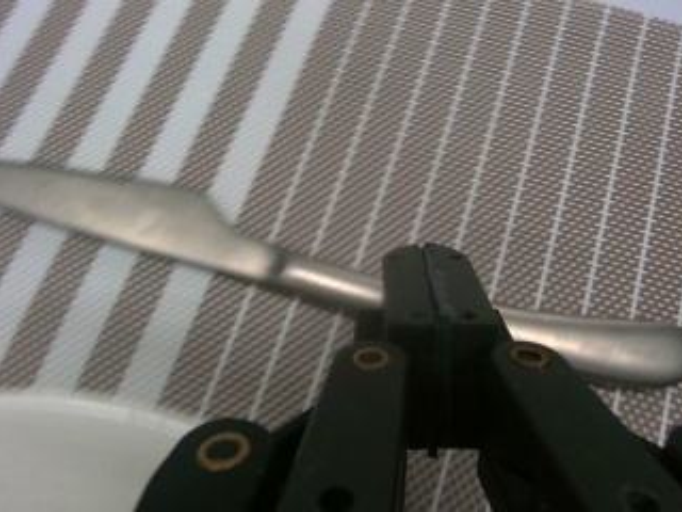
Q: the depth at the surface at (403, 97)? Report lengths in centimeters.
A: 14.4
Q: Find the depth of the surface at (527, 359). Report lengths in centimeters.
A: 7.1
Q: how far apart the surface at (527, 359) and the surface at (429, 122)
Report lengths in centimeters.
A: 9.1
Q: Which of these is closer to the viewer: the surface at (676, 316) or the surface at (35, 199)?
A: surface at (676, 316)
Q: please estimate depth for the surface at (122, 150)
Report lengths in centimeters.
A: 14.6
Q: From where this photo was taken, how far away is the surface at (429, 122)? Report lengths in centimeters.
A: 14.1
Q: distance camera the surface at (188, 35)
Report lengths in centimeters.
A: 15.7
